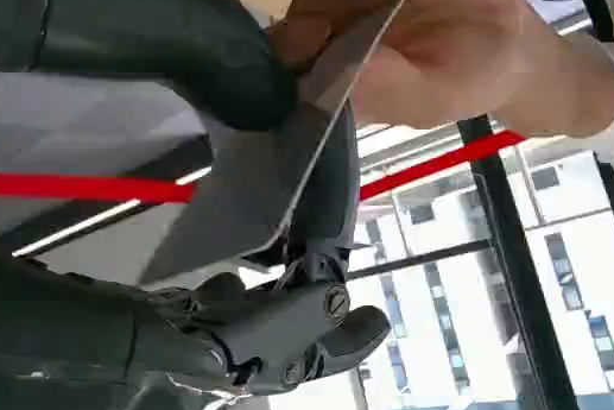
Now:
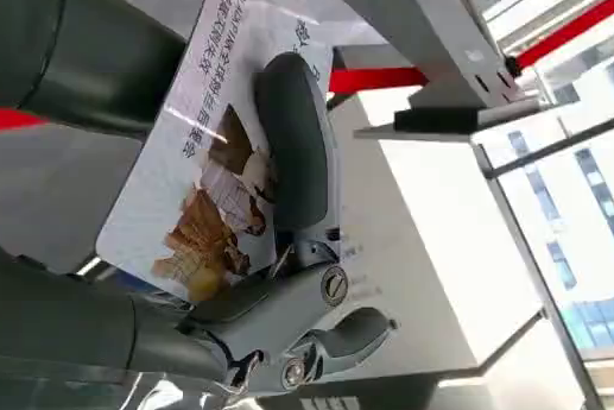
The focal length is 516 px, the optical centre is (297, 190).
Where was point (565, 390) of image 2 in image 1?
out of view
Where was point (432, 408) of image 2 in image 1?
out of view
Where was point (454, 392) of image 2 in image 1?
out of view
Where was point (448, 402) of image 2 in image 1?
out of view
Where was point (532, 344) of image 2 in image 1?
out of view
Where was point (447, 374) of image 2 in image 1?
out of view
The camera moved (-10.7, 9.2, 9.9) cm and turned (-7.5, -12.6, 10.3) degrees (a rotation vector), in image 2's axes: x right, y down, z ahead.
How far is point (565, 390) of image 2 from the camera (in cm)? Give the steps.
Same point in image 1: out of view, so can't triangulate
Estimated depth ≈ 365.0 cm
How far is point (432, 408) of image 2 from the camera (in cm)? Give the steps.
Same point in image 1: out of view, so can't triangulate
Estimated depth ≈ 349.5 cm
